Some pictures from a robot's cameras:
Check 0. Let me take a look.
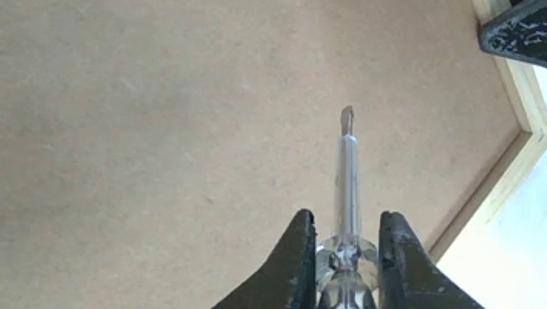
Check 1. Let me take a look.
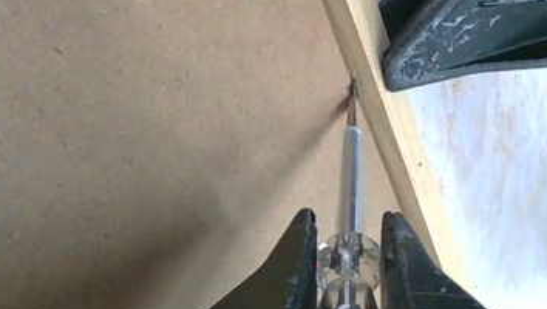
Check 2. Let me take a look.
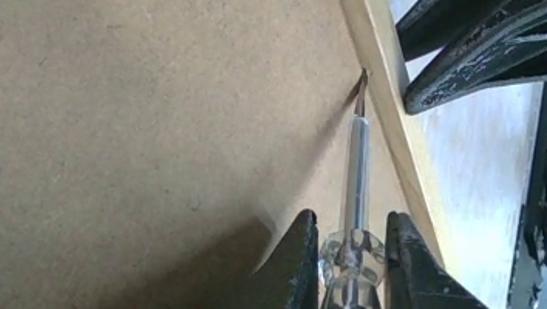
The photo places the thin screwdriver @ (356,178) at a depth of six inches.
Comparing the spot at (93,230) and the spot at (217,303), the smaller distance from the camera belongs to the spot at (93,230).
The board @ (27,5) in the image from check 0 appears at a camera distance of seven inches.
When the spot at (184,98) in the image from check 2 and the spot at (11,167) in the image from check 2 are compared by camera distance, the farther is the spot at (184,98) in the image from check 2.
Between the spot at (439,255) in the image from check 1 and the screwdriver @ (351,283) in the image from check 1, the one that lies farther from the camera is the spot at (439,255) in the image from check 1.
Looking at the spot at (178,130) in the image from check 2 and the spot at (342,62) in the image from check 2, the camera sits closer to the spot at (178,130) in the image from check 2.
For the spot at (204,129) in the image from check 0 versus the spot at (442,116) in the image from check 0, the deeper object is the spot at (442,116) in the image from check 0.
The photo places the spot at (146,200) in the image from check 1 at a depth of five inches.
